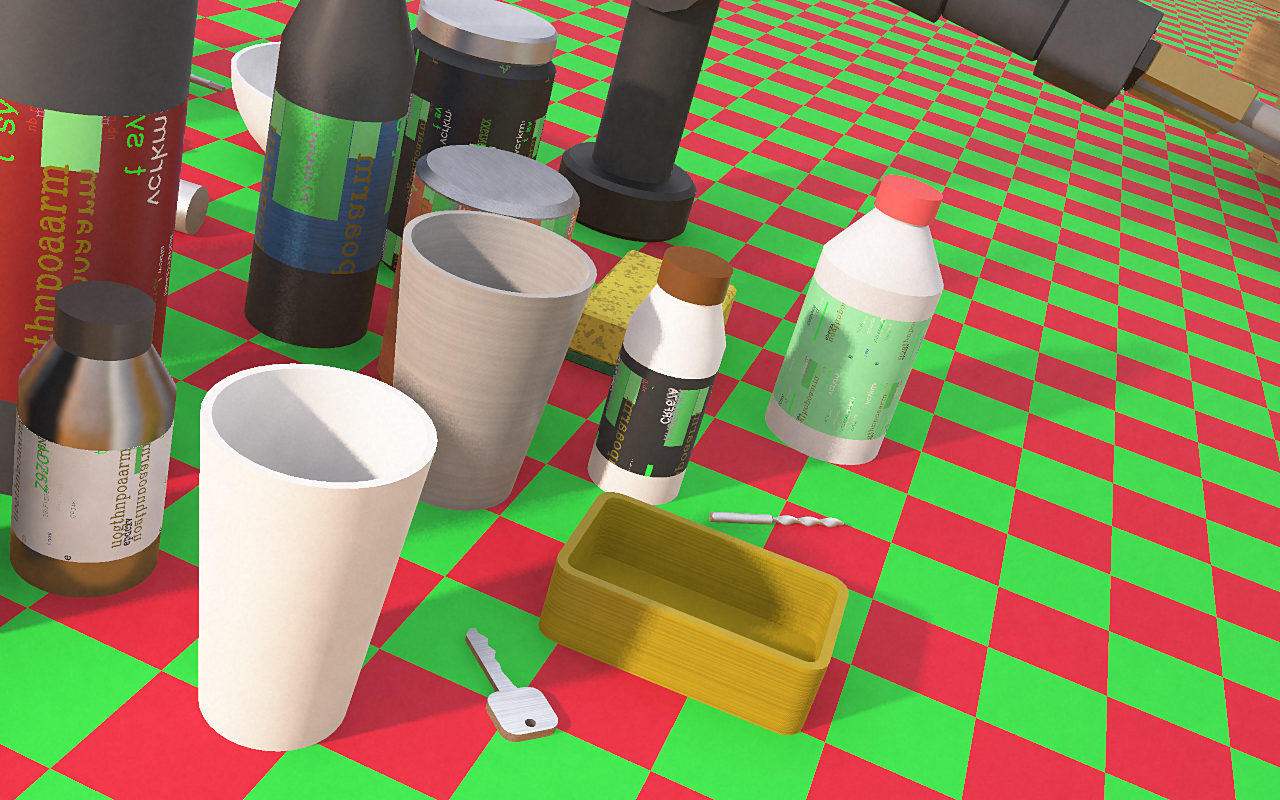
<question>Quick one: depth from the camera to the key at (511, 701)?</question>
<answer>465 millimetres</answer>
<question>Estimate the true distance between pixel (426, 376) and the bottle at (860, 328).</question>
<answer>225 millimetres</answer>
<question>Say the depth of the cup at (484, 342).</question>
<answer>514 millimetres</answer>
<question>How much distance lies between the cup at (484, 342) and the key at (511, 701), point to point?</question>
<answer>135 millimetres</answer>
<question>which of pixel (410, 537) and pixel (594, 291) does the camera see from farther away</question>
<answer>Pixel (594, 291)</answer>
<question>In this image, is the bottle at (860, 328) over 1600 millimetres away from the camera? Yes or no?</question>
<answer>No</answer>
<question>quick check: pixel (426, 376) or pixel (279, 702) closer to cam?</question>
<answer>Pixel (279, 702)</answer>
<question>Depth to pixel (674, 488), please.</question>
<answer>608 millimetres</answer>
